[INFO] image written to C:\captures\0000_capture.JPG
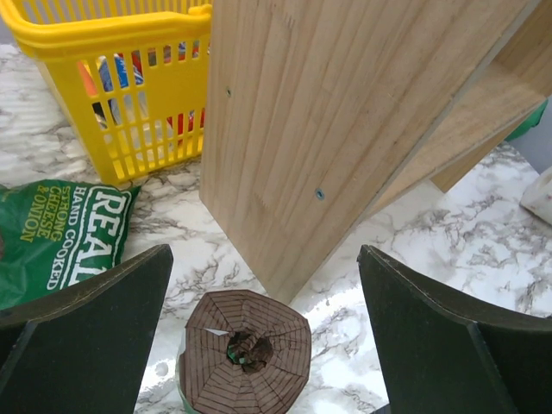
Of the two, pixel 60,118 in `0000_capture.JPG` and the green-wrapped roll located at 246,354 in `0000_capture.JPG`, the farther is pixel 60,118 in `0000_capture.JPG`.
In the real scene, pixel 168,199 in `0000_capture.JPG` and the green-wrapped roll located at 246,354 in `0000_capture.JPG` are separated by 0.261 meters, point to point.
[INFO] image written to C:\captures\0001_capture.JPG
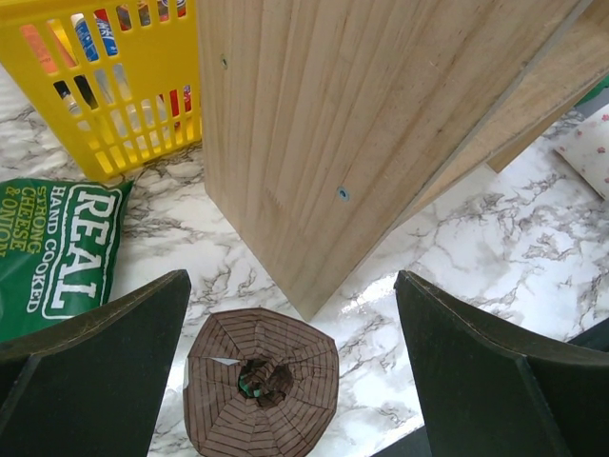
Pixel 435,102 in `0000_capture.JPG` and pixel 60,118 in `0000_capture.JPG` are 0.530 meters apart.
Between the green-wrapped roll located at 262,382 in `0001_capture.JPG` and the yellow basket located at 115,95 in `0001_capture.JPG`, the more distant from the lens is the yellow basket.
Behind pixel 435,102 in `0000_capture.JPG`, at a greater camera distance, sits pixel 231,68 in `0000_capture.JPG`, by 0.124 meters.
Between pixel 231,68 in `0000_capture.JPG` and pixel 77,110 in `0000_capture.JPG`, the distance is 0.162 meters.
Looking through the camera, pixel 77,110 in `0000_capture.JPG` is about 0.324 meters away.
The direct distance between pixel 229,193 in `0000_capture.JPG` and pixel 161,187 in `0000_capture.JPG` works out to 0.137 meters.
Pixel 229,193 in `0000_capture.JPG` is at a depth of 0.394 meters.
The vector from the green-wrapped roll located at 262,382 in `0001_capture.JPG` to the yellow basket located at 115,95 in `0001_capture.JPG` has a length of 0.271 meters.
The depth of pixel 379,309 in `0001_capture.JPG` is 0.424 meters.
